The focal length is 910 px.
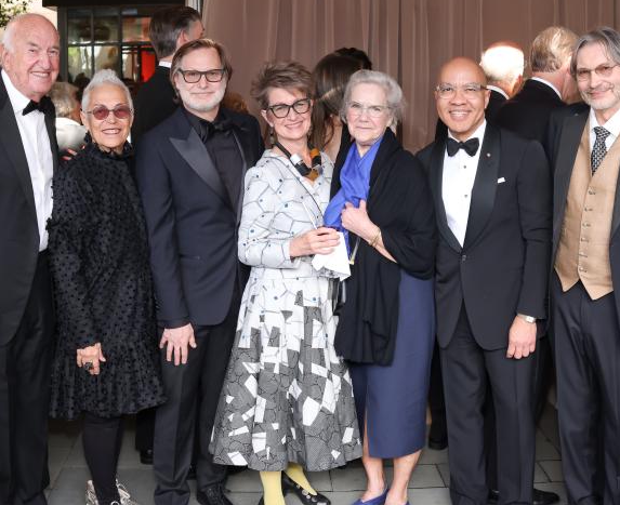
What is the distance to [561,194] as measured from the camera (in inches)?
127

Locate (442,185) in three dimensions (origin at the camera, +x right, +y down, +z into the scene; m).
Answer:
(0.49, -0.25, 3.33)

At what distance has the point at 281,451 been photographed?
339cm

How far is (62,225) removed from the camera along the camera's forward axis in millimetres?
3063

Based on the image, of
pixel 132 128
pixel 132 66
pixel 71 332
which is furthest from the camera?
pixel 132 66

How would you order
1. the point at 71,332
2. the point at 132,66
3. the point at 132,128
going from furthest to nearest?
the point at 132,66
the point at 132,128
the point at 71,332

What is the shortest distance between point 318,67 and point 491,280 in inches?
49.3

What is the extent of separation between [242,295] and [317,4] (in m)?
2.51

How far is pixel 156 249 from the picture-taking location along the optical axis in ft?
10.6

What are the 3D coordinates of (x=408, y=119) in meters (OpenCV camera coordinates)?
(0.59, -0.80, 5.42)

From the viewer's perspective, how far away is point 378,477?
145 inches

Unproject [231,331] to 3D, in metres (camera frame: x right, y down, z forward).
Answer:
(-0.30, 0.30, 3.48)

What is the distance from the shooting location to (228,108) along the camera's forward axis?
150 inches

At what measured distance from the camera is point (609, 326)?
10.5 ft

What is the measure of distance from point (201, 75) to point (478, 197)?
1.09 meters

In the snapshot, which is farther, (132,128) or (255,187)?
(132,128)

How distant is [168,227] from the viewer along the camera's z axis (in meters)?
3.26

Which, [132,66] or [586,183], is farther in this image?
[132,66]

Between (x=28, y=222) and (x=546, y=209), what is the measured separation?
5.98 ft

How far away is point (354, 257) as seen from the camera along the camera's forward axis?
3336mm

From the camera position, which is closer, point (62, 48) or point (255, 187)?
point (255, 187)

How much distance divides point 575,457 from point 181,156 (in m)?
1.84

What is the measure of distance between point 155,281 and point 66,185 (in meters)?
0.47
